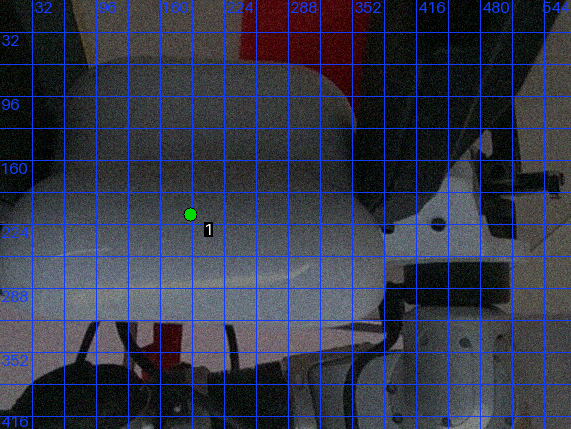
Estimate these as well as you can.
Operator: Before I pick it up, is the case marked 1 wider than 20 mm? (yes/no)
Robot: Yes
